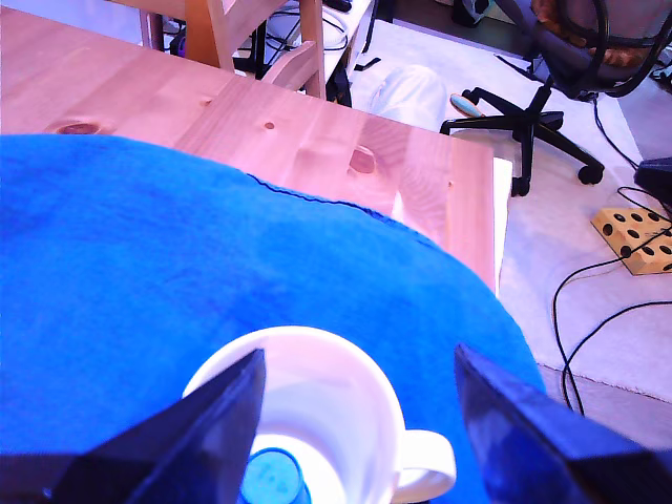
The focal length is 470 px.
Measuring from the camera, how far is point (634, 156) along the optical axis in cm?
200.4

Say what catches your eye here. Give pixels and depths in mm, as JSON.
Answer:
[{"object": "bright blue coffee capsule", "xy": [272, 477], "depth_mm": 180}, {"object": "cup", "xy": [314, 399], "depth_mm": 196}, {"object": "table", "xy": [314, 138], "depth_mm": 428}, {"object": "office chair", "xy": [557, 64], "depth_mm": 1463}]

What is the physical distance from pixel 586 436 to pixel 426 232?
0.293 m

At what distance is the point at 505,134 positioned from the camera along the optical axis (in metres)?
1.898

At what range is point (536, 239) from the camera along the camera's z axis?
1525 mm

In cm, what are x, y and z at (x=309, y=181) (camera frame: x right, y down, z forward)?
(-2.4, -6.1, 38.5)

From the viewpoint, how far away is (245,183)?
330mm

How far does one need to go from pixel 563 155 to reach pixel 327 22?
1.080 metres

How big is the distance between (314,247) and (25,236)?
169mm

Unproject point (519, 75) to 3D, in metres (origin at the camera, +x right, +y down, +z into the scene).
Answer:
(0.914, -0.921, 2.421)

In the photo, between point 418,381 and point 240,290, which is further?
point 240,290

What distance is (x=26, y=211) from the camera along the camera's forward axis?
0.926 feet

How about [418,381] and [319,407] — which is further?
[418,381]

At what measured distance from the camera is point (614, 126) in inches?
85.38

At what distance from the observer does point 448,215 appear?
387mm

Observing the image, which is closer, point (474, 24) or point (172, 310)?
point (172, 310)

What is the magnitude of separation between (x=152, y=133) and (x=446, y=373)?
11.68 inches

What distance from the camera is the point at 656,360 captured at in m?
1.277
